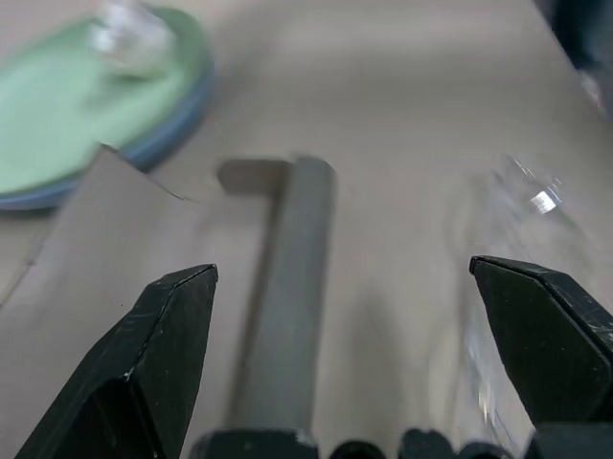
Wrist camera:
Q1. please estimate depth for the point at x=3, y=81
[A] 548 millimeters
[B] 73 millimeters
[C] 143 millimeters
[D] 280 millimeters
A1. D

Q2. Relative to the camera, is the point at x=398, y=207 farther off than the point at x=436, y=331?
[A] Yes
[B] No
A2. A

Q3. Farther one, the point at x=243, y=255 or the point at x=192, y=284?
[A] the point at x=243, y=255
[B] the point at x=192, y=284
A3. A

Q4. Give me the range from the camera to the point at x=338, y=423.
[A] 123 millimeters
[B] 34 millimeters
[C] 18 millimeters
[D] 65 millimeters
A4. A

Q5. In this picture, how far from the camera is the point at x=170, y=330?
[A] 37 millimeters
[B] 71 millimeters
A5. B

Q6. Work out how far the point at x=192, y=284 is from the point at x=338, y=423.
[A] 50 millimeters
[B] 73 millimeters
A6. B

